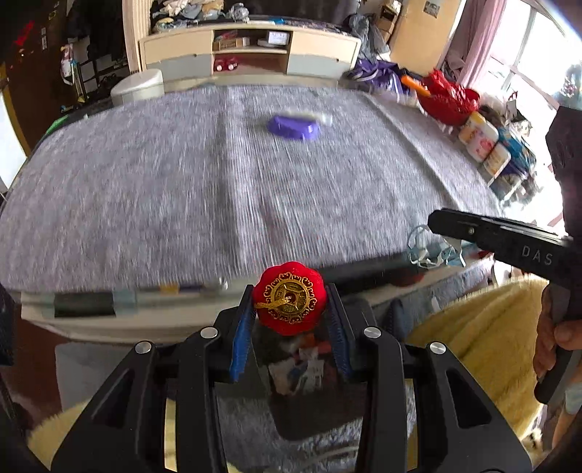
1. I'd like to know the width of the red foil wrapper.
34 mm.
2. depth of the white stool
766 mm.
3. Give the depth of the red foil wrapper relative to the camera.
102 mm.
4. Not the pixel distance, the real one: how far is the white stool at [146, 84] from the red foil wrapper at [290, 298]?
1271 mm.
